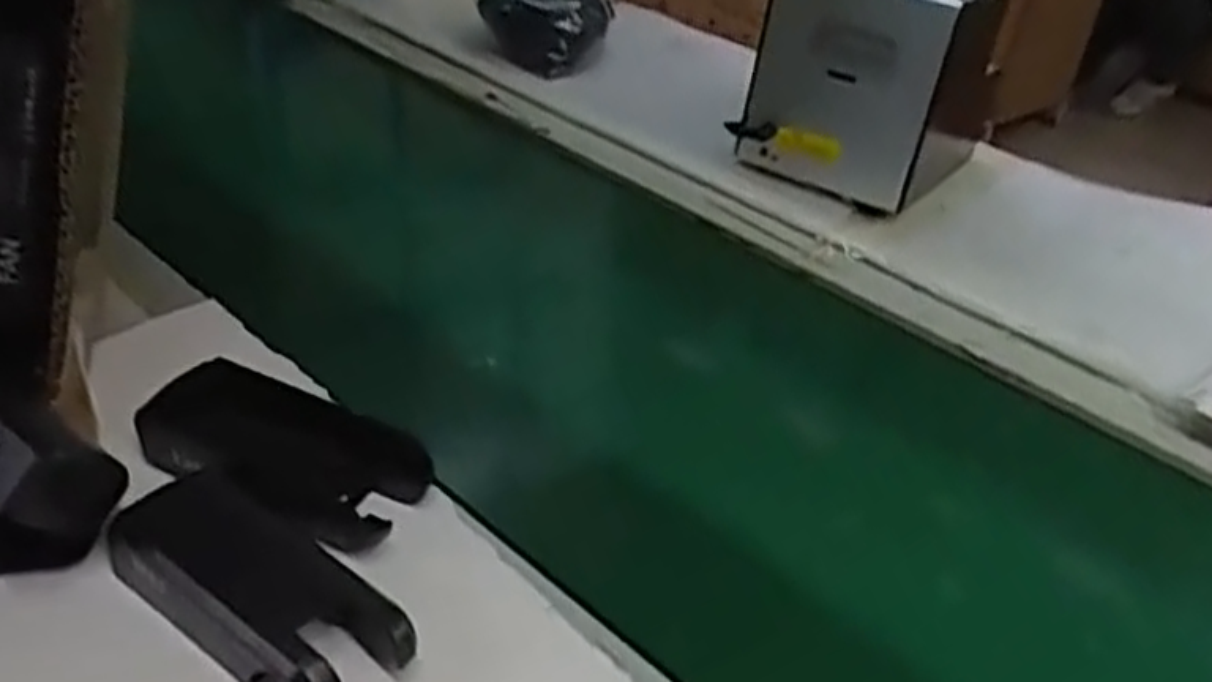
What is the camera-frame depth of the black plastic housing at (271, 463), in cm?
43.5
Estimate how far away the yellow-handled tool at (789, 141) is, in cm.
76.0
